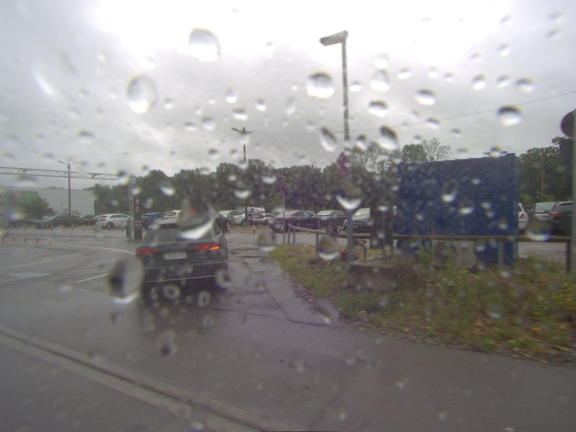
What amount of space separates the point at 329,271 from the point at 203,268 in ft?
8.47

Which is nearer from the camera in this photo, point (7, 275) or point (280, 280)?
point (280, 280)

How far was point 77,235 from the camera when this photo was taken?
2472 cm

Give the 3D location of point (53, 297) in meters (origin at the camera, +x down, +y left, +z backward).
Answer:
(1.53, 4.59, -7.05)

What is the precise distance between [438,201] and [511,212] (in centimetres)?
144

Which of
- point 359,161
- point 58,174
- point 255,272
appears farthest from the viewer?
point 58,174

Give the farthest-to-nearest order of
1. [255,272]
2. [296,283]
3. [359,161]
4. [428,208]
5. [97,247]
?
[97,247]
[255,272]
[428,208]
[296,283]
[359,161]

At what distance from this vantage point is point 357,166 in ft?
21.3

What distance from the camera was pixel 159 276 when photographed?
6209mm

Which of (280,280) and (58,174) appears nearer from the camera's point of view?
(280,280)

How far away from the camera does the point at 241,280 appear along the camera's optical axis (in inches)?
303

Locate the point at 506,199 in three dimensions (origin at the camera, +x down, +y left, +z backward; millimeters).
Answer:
(-321, -4442, -7044)

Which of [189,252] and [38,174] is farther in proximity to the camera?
[38,174]

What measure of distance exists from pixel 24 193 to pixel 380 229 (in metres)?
96.6

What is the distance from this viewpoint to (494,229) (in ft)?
23.5

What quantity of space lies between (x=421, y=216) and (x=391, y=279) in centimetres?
291

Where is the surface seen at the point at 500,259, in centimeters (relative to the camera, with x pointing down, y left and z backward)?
(85, -436, -709)

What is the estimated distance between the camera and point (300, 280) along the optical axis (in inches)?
288

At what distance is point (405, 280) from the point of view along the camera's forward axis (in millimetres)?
5577

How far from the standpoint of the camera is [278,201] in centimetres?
5610

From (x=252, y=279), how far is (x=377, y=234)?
118 inches

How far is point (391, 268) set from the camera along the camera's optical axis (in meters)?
5.64

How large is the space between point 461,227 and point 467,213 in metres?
0.31
